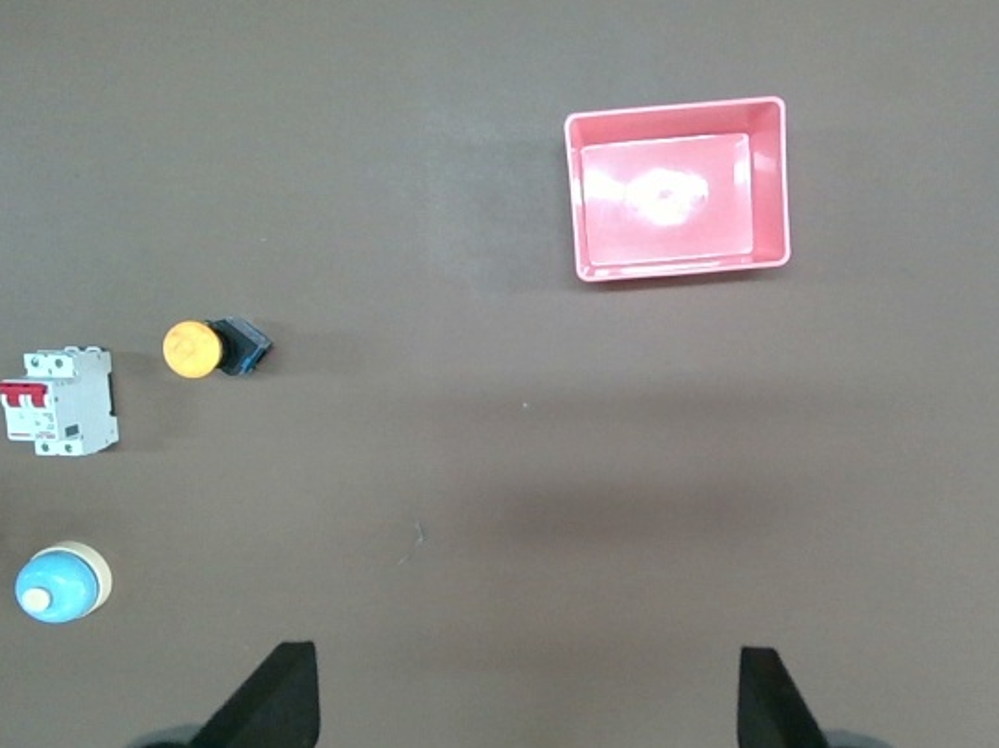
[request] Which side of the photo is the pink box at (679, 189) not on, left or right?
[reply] Left.
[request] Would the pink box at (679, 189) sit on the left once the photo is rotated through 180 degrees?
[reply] Yes.
